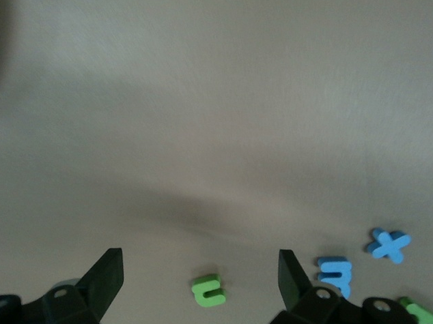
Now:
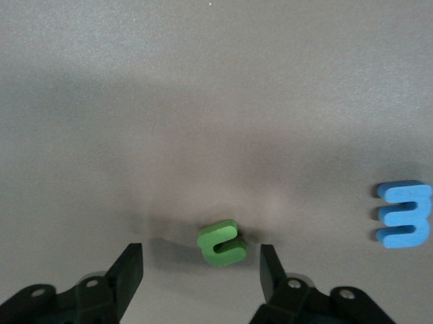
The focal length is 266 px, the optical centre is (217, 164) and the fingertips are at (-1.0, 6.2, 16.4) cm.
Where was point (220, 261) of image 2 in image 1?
[207, 303]
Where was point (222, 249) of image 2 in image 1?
[209, 295]
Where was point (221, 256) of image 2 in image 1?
[208, 299]
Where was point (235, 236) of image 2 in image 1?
[218, 287]
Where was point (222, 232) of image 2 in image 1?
[210, 284]
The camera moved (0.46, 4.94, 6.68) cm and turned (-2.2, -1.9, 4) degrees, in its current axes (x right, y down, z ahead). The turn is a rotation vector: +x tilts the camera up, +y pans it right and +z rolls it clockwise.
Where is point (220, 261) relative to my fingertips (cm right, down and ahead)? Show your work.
Same point in image 1: (207, 303)
Lens distortion: small
Corrected for the turn = (207, 303) rotated by (2.2, 1.9, -4) degrees = (225, 290)
Disparity in y = 290 - 261 = 29 px
Pixels from centre = 290 - 164 = 126 px
Depth = (focal length * move down - pixels from centre * move ahead) / disparity = (266 * 4.94 - 126 * 6.68) / 29 = (1314.04 - 841.68) / 29 = 472.36 / 29 = 16.3 cm
Right of the camera = (x - centre x) * depth / focal length = (220 - 217) * 16.3 / 266 = 0.2 cm
Down from the camera = (y - centre y) * depth / focal length = (261 - 164) * 16.3 / 266 = 5.9 cm
Offset = (right, down, depth) - fingertips = (0.2, 5.9, 16.3) - (-1.0, 6.2, 16.4) = (1.2, -0.3, -0.1) cm
Between the fingers? yes
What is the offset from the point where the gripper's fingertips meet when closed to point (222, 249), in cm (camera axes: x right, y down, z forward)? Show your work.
Same point in image 1: (209, 295)
Lens distortion: small
Corrected for the turn = (209, 295) rotated by (2.2, 1.9, -4) degrees = (227, 282)
Disparity in y = 282 - 249 = 33 px
Pixels from centre = 282 - 164 = 118 px
Depth = (focal length * move down - pixels from centre * move ahead) / disparity = (266 * 4.94 - 118 * 6.68) / 33 = (1314.04 - 788.24) / 33 = 525.8 / 33 = 15.9 cm
Right of the camera = (x - centre x) * depth / focal length = (222 - 217) * 15.9 / 266 = 0.3 cm
Down from the camera = (y - centre y) * depth / focal length = (249 - 164) * 15.9 / 266 = 5.1 cm
Offset = (right, down, depth) - fingertips = (0.3, 5.1, 15.9) - (-1.0, 6.2, 16.4) = (1.3, -1.1, -0.5) cm
Between the fingers? maybe
